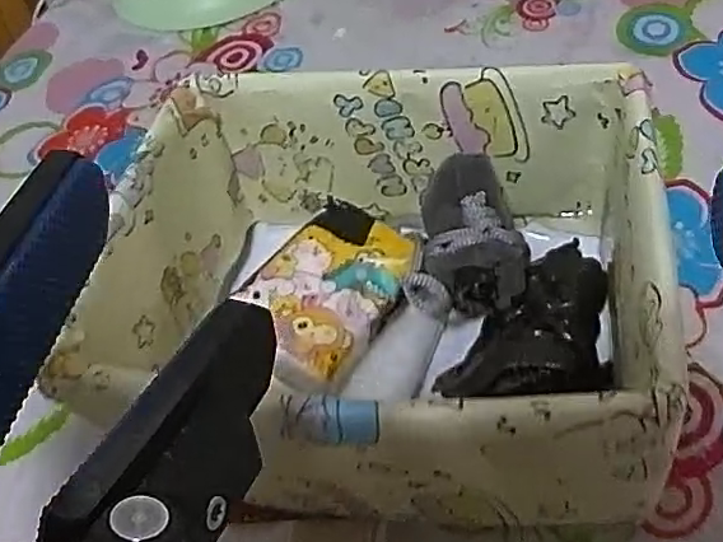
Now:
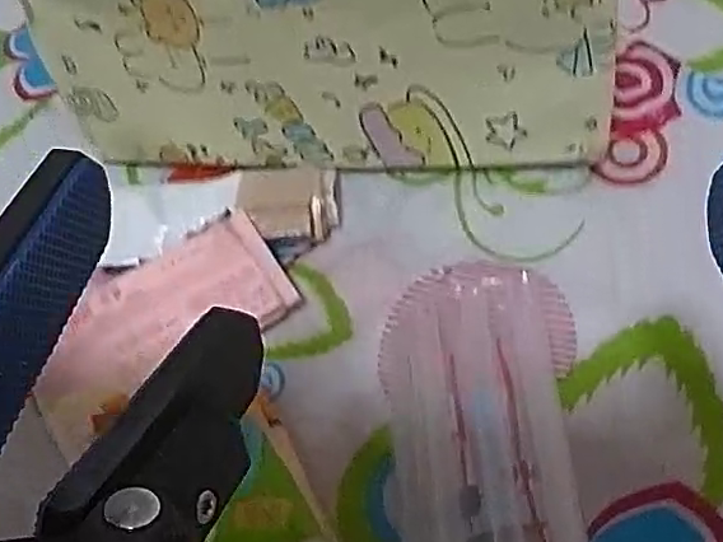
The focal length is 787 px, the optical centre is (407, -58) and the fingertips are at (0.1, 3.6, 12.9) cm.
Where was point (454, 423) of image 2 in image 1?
out of view
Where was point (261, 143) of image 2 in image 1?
[312, 503]
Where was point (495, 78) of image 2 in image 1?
[550, 484]
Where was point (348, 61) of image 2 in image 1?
[401, 474]
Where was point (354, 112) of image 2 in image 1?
[406, 497]
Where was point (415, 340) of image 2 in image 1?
out of view
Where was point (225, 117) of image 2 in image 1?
[276, 488]
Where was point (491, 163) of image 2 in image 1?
[540, 524]
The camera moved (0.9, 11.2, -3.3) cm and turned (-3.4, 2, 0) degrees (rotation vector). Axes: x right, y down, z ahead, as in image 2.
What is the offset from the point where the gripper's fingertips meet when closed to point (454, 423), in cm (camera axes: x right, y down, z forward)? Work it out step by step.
Match in image 1: out of view, so can't triangulate
Estimated depth ≈ 16.5 cm
Right of the camera ≈ 1.2 cm
Down from the camera ≈ 11.7 cm
Offset = (right, down, depth) - fingertips = (1.2, 11.7, 16.5) - (0.1, 3.6, 12.9) = (1.1, 8.1, 3.6) cm
Between the fingers? no
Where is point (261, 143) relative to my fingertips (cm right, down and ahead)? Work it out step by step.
Match in image 1: (312, 503)
Lens distortion: too large to triangulate
Estimated depth ≈ 26.2 cm
Right of the camera ≈ -5.0 cm
Down from the camera ≈ 6.9 cm
Offset = (right, down, depth) - fingertips = (-5.0, 6.9, 26.2) - (0.1, 3.6, 12.9) = (-5.1, 3.3, 13.3) cm
Between the fingers? no
